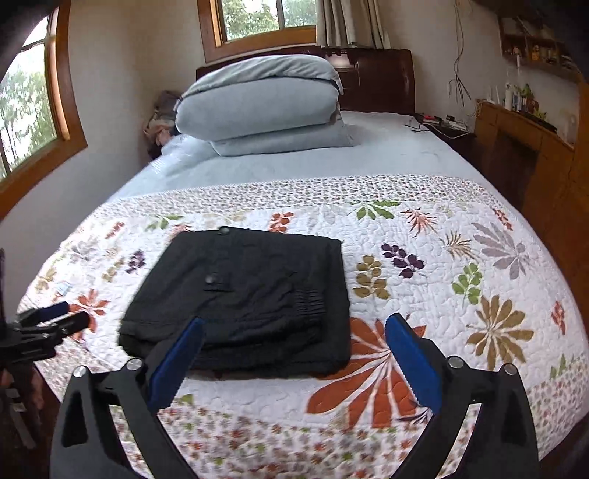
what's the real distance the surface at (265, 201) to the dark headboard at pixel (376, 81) 162.9 centimetres
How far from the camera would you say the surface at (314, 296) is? 24.8 centimetres
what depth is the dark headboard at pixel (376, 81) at 137.3 centimetres
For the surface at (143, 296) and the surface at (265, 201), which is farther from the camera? The surface at (265, 201)
